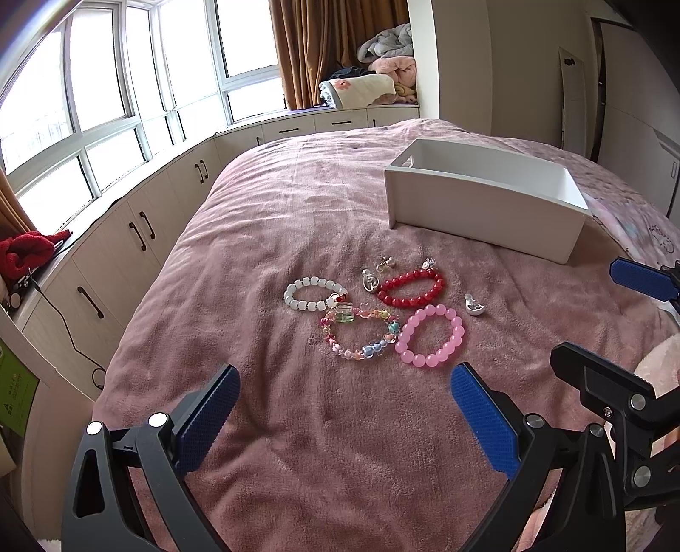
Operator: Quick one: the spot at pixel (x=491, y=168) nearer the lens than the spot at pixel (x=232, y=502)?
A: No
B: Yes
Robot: A
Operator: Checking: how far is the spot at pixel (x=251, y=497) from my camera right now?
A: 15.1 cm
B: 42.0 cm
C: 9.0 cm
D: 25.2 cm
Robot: A
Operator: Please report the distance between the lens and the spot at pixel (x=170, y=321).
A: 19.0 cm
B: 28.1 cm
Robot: B
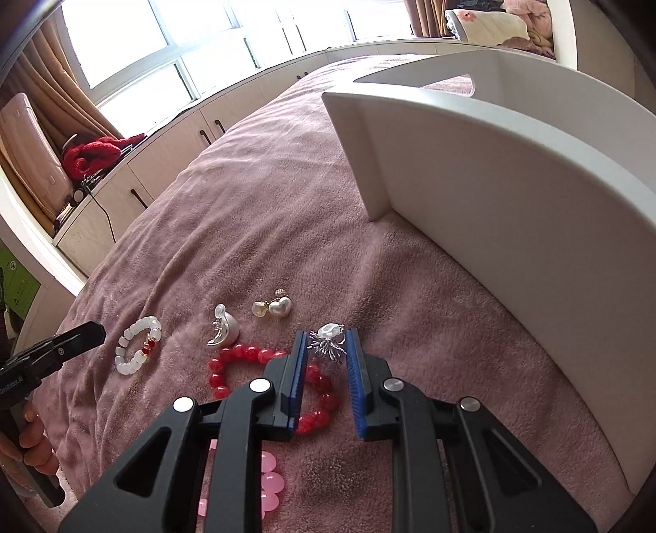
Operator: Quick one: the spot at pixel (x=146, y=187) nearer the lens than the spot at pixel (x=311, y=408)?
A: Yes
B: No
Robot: B
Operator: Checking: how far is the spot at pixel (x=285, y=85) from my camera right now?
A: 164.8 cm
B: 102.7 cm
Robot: B
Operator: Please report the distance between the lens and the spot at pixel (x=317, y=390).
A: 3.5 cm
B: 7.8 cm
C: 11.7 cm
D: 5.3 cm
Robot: C
